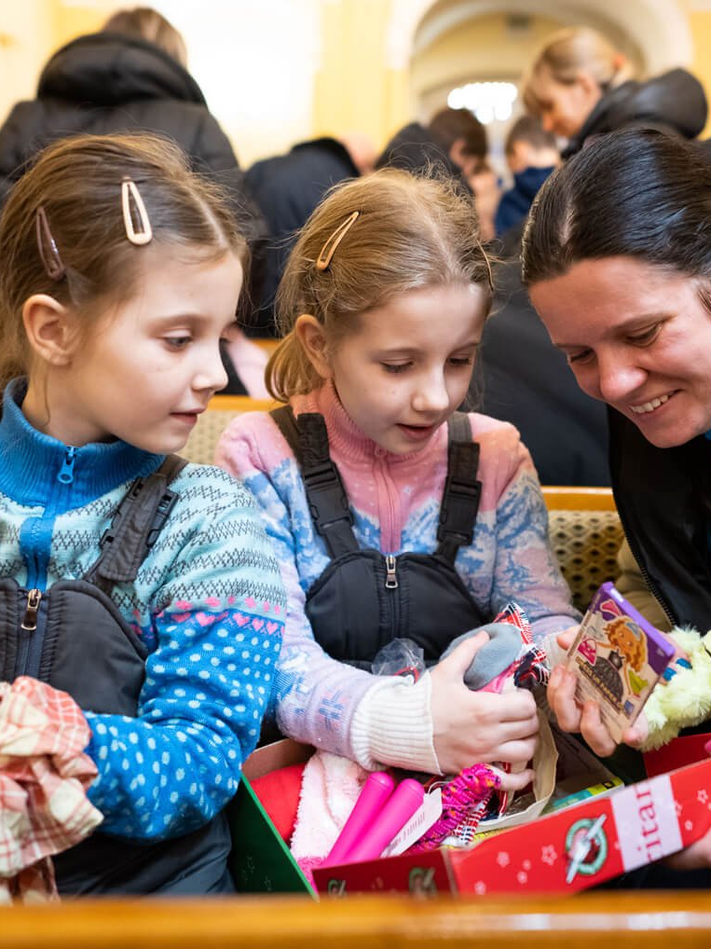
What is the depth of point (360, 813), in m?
1.248
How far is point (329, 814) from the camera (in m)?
1.287
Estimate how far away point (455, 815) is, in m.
1.247
